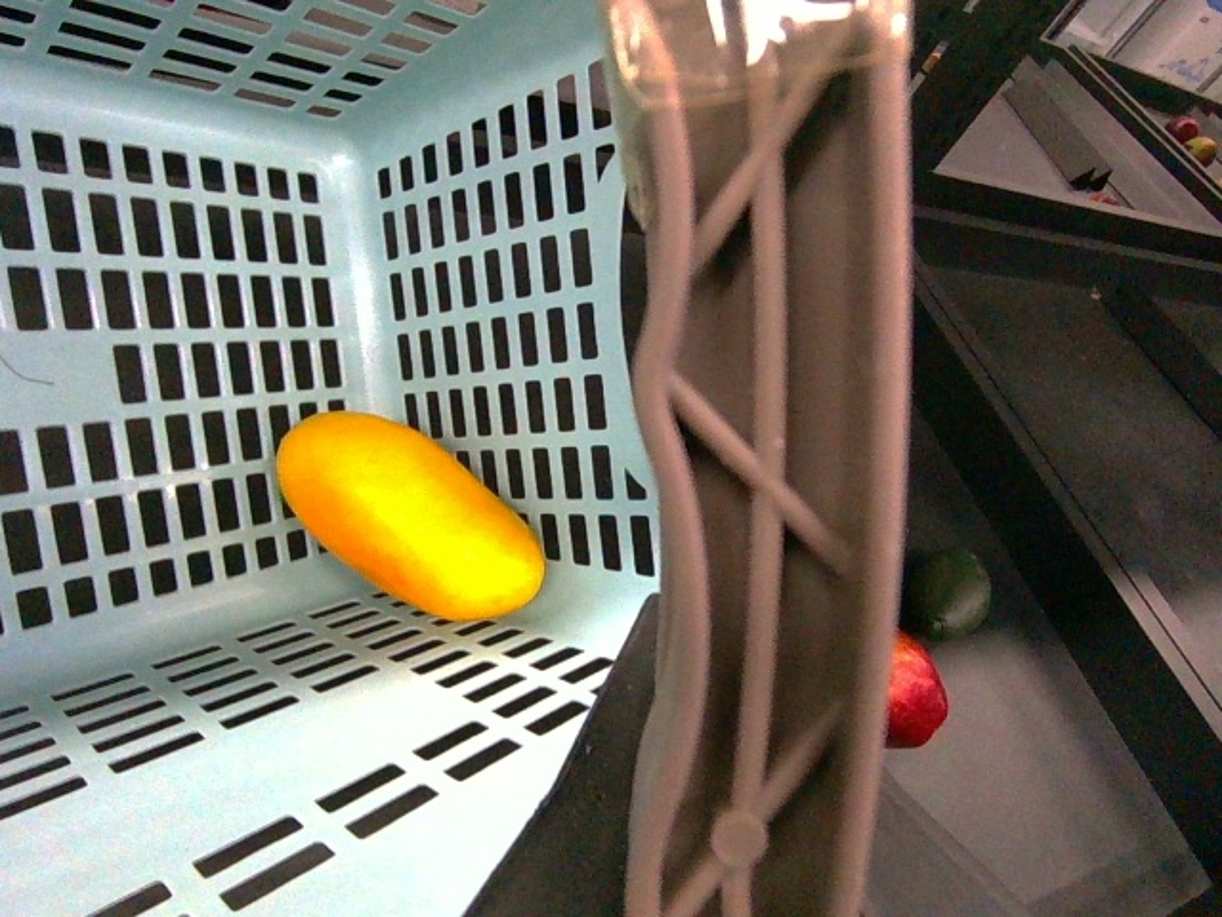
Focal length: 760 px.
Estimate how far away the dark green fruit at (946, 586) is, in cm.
66.5
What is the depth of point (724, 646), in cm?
6.9
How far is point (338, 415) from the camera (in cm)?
32.1
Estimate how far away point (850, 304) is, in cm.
6.6
